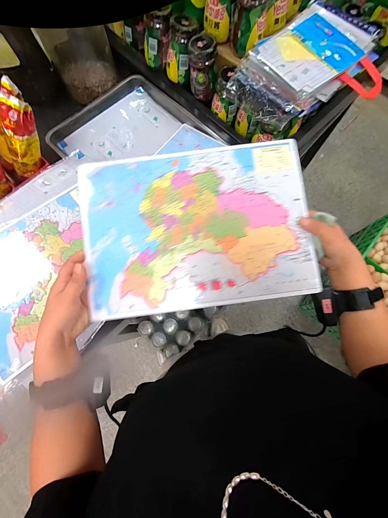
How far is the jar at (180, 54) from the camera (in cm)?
69.8
